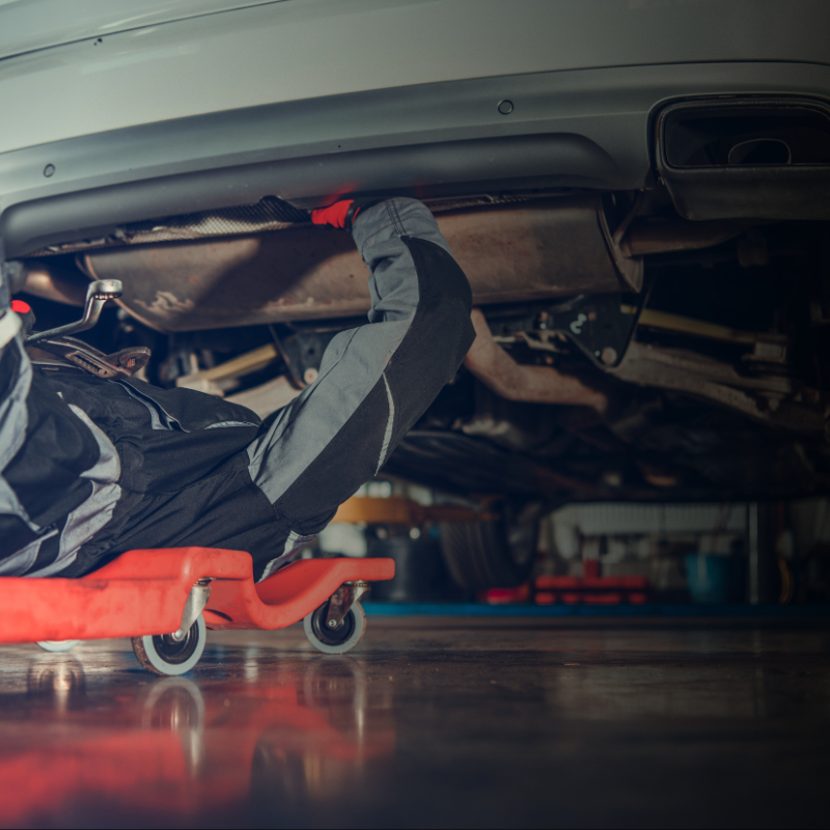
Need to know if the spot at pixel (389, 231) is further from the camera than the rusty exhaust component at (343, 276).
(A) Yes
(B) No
(B)

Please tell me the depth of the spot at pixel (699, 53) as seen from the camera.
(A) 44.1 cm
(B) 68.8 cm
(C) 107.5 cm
(C)

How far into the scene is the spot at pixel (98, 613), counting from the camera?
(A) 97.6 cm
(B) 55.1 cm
(A)

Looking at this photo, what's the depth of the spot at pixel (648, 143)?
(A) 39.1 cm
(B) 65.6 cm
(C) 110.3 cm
(C)

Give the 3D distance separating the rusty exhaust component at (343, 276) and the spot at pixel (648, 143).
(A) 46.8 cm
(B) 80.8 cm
(A)

